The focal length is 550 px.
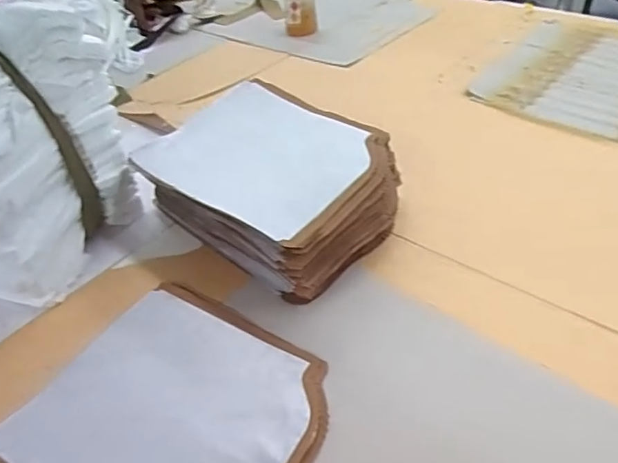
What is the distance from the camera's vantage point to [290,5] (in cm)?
111.5

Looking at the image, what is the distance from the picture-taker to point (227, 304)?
0.583m

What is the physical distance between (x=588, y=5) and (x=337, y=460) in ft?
6.966

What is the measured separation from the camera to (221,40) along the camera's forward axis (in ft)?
3.816

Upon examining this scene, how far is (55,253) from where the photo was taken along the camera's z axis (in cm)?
55.7

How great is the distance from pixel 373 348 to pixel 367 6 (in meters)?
0.923

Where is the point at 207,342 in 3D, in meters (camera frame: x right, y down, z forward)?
(-0.097, 0.107, 0.527)

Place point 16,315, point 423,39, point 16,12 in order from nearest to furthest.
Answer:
point 16,12
point 16,315
point 423,39

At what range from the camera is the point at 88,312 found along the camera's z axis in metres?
0.571

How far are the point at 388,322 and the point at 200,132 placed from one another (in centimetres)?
31.4

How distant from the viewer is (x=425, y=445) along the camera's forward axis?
0.454m

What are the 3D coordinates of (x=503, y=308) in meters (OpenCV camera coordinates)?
(0.197, 0.078, 0.565)

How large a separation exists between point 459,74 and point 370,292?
521 millimetres

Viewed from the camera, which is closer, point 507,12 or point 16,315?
point 16,315

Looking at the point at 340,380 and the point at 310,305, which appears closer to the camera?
the point at 340,380

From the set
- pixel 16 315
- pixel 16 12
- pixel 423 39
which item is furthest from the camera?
pixel 423 39

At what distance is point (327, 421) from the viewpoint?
47.3cm

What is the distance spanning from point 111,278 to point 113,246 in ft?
0.224

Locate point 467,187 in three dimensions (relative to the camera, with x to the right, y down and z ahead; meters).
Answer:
(0.228, -0.064, 0.797)

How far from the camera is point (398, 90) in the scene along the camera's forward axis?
0.912 meters

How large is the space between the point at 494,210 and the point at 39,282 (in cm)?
58.3

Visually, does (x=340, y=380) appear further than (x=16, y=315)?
No

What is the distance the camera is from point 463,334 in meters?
0.547
